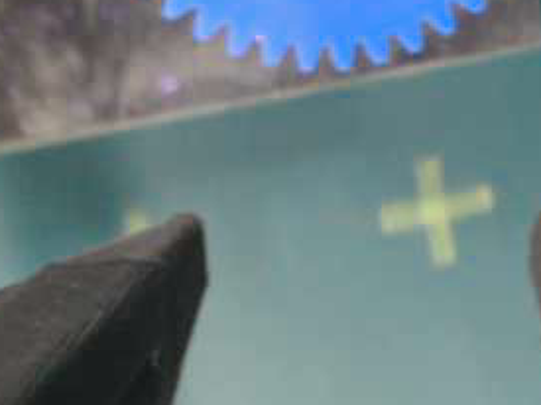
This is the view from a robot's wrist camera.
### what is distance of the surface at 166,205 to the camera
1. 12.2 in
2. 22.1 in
1.

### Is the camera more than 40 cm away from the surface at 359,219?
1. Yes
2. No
2.

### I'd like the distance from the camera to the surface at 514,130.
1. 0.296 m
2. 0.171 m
1.

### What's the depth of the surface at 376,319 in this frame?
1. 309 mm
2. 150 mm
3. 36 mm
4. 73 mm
1.

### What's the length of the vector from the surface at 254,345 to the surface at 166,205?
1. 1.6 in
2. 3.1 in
1.

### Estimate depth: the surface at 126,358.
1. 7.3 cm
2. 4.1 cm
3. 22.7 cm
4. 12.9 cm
4.

